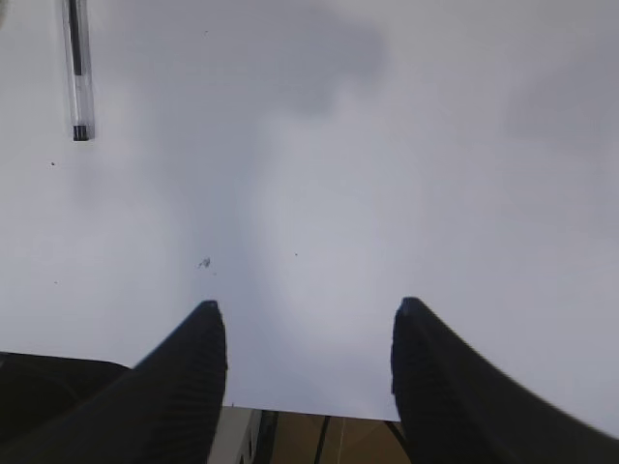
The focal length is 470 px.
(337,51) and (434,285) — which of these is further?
(434,285)

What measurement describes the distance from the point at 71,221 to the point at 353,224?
0.17 m

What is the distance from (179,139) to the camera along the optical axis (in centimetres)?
28.3

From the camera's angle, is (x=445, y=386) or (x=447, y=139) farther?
(x=447, y=139)

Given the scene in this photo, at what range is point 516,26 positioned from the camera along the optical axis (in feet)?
0.90

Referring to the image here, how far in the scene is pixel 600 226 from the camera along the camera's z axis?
0.30 metres

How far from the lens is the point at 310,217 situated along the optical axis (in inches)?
11.59

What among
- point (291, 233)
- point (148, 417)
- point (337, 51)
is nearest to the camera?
point (148, 417)

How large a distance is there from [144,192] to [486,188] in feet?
0.68

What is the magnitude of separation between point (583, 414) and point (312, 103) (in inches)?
10.93

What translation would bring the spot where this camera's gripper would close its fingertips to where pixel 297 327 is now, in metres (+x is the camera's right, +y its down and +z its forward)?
(-0.008, 0.048, 0.188)

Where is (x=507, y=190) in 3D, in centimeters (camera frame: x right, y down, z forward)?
(12.0, -1.4, 29.3)

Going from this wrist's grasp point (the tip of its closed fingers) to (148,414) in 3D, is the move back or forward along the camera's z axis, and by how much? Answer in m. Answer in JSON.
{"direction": "back", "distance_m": 0.050}

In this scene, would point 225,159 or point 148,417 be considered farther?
point 225,159

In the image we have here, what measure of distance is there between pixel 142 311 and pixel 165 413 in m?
0.25

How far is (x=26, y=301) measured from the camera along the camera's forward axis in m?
0.30

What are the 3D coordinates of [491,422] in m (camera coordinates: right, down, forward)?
(0.026, 0.030, 0.068)

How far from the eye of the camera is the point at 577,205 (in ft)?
0.97

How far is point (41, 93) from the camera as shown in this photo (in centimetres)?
27.6

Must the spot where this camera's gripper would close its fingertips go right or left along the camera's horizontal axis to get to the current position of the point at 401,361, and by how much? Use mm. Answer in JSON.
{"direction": "right", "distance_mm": 22}

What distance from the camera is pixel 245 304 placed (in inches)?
12.01

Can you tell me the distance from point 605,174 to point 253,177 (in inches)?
8.46

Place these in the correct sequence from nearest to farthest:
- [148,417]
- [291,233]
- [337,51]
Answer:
[148,417] → [337,51] → [291,233]

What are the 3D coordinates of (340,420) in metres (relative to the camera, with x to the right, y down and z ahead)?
(0.022, 0.154, 0.355)

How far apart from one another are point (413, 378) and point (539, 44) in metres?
0.24

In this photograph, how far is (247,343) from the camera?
310mm

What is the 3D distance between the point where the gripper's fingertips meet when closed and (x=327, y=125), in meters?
0.18
